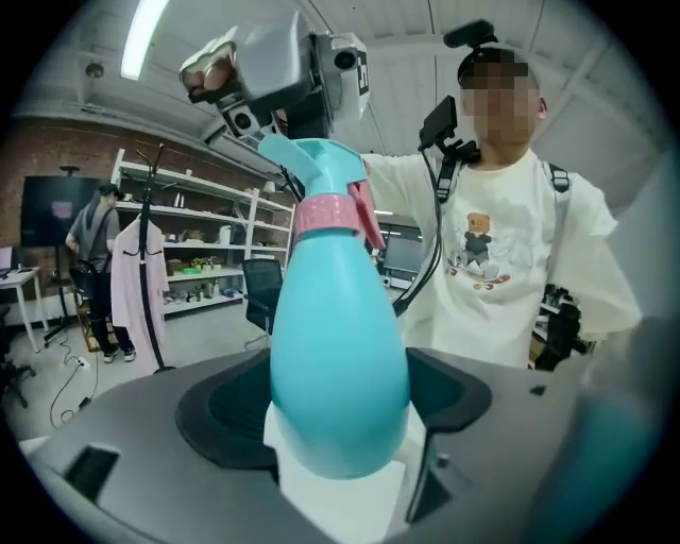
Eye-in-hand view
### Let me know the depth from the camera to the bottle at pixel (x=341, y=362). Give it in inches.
About 2.1 in.

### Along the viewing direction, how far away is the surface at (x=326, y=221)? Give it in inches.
About 2.8 in.

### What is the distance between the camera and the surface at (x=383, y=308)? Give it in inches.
About 2.7 in.

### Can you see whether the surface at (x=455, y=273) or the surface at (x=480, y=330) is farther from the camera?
The surface at (x=455, y=273).

